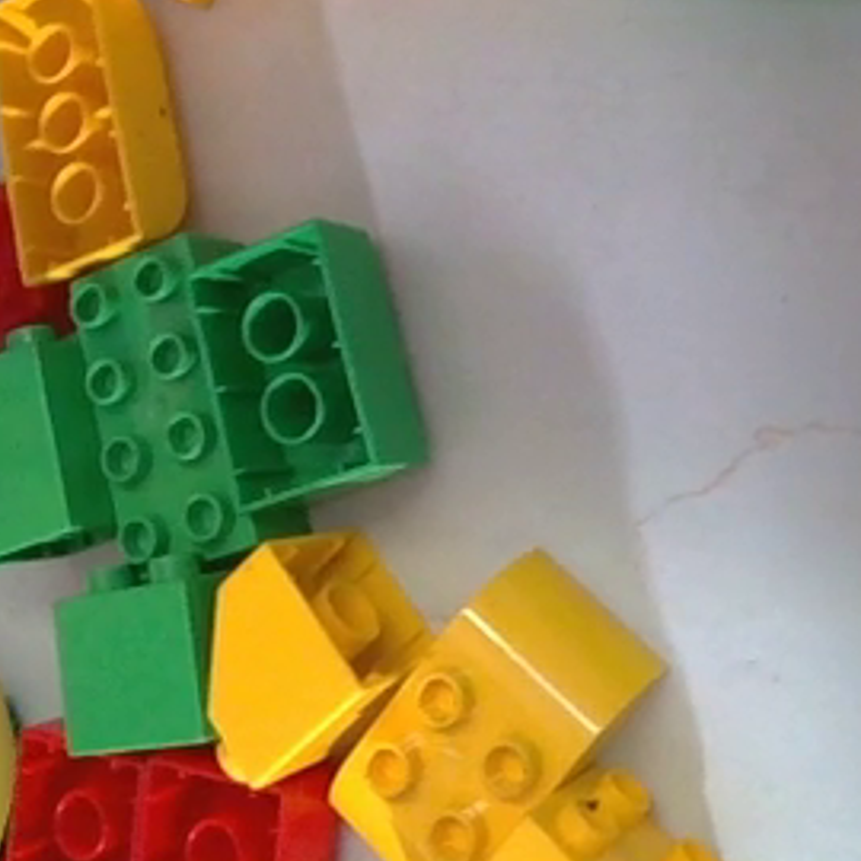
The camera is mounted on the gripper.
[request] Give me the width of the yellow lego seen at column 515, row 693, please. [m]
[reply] 0.030 meters.
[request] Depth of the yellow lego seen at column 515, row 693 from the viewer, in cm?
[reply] 21.0 centimeters.
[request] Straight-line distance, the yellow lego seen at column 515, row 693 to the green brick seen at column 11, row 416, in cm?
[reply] 11.4 centimeters.
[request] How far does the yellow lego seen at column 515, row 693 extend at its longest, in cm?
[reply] 5.7 centimeters.
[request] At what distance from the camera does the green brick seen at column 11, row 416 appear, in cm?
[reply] 24.5 centimeters.
